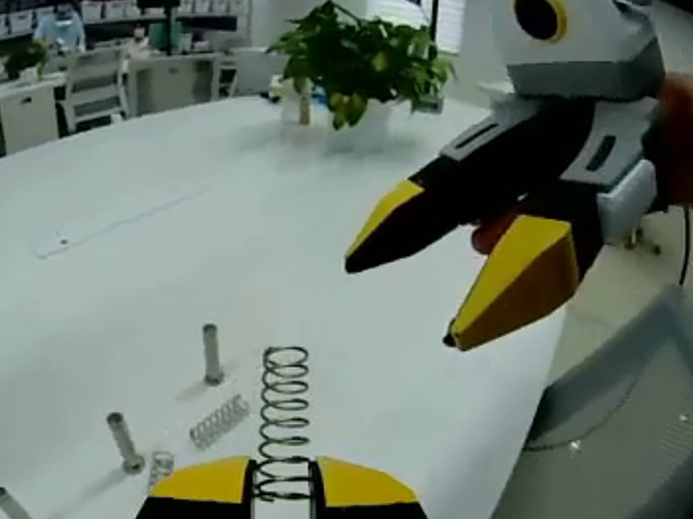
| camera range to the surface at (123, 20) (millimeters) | 4359 |
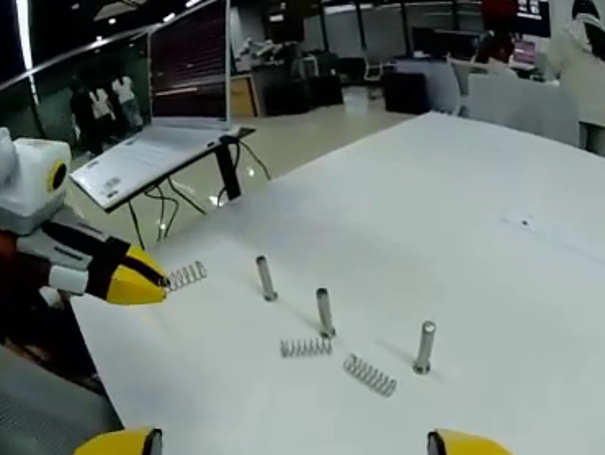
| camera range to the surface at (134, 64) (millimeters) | 5102 |
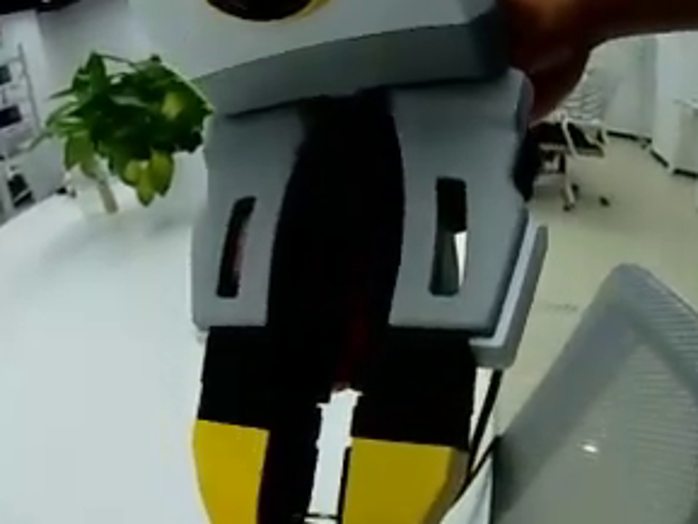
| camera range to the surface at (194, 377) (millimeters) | 448 |
